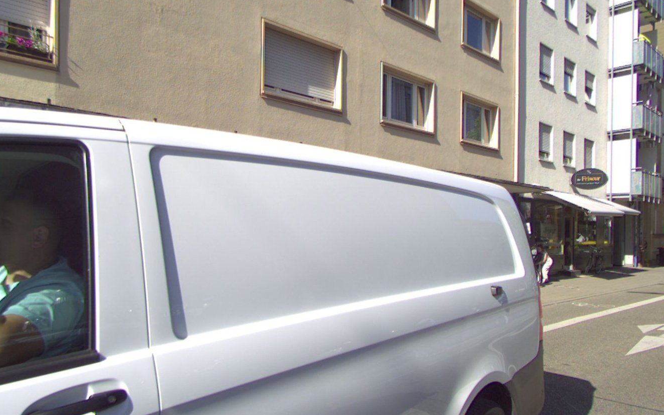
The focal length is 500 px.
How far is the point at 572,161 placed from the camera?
69.6 feet

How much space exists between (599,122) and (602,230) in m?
4.49

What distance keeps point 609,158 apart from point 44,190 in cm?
2627

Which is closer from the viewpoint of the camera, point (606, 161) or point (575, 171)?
point (575, 171)

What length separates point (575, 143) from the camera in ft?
70.2

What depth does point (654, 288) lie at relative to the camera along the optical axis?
648 inches

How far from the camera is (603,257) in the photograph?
22.0 m

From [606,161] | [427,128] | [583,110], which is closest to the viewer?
[427,128]

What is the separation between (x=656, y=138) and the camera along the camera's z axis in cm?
2937

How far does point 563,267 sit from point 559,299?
7.68 meters

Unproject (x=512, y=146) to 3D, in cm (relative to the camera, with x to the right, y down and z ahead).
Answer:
(583, -190, 1726)

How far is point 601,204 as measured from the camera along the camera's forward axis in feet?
60.4

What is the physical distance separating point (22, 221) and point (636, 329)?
9724mm

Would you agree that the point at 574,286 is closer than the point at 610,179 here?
Yes

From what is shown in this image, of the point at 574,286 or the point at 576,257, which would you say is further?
the point at 576,257

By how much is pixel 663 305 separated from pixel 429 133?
21.6 feet

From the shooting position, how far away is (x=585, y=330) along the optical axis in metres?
8.72

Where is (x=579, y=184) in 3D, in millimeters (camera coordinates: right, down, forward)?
(9897, -834, 21495)

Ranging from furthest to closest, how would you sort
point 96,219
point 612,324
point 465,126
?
point 465,126, point 612,324, point 96,219

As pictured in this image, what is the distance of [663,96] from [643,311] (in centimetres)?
2488

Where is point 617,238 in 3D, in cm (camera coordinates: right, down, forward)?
(1461, 161, 2753)

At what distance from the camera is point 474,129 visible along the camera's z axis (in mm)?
16412

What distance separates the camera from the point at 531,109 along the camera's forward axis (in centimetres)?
1835
